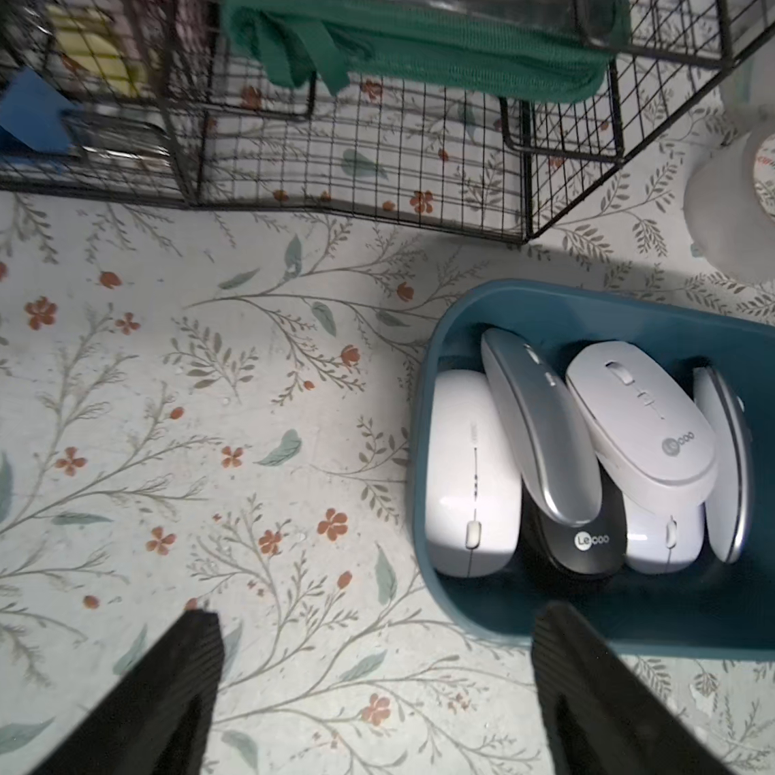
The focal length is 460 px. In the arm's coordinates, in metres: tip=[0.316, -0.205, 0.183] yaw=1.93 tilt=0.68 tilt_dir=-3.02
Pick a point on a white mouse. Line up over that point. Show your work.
White mouse: pixel (474, 479)
Where the gripper would land: (314, 526)
Error right in the picture ≈ 0.083 m
Error up in the picture ≈ 0.024 m
Picture right, in the arm's axes = (cos(yaw), sin(yaw)) = (cos(1.93), sin(1.93)) = (-0.352, 0.936)
Picture up, in the arm's axes = (-sin(yaw), cos(yaw)) = (-0.936, -0.352)
Move = error right × picture right + error up × picture up = 0.083 × (-0.352, 0.936) + 0.024 × (-0.936, -0.352) = (-0.052, 0.069) m
Goal = tip + move = (0.316, -0.205) + (-0.052, 0.069) = (0.264, -0.136) m
Distance to move = √((-0.052)² + 0.069²) = 0.086 m
Lined up before the move (within 0.02 m)? 0.086 ≥ 0.02, so no
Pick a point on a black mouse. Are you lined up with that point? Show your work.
Black mouse: pixel (569, 556)
Where the gripper would land: (314, 526)
Error right in the picture ≈ 0.137 m
Error up in the picture ≈ -0.015 m
Picture right, in the arm's axes = (cos(yaw), sin(yaw)) = (cos(1.93), sin(1.93)) = (-0.352, 0.936)
Picture up, in the arm's axes = (-sin(yaw), cos(yaw)) = (-0.936, -0.352)
Move = error right × picture right + error up × picture up = 0.137 × (-0.352, 0.936) + (-0.015) × (-0.936, -0.352) = (-0.034, 0.134) m
Goal = tip + move = (0.316, -0.205) + (-0.034, 0.134) = (0.282, -0.071) m
Distance to move = √((-0.034)² + 0.134²) = 0.138 m
Lined up (within 0.02 m)? 0.138 ≥ 0.02, so no
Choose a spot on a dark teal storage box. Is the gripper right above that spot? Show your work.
Dark teal storage box: pixel (764, 607)
Where the gripper would land: (314, 526)
Error right in the picture ≈ 0.254 m
Error up in the picture ≈ -0.044 m
Picture right, in the arm's axes = (cos(yaw), sin(yaw)) = (cos(1.93), sin(1.93)) = (-0.352, 0.936)
Picture up, in the arm's axes = (-sin(yaw), cos(yaw)) = (-0.936, -0.352)
Move = error right × picture right + error up × picture up = 0.254 × (-0.352, 0.936) + (-0.044) × (-0.936, -0.352) = (-0.048, 0.253) m
Goal = tip + move = (0.316, -0.205) + (-0.048, 0.253) = (0.268, 0.048) m
Distance to move = √((-0.048)² + 0.253²) = 0.258 m
Lined up (within 0.02 m)? 0.258 ≥ 0.02, so no
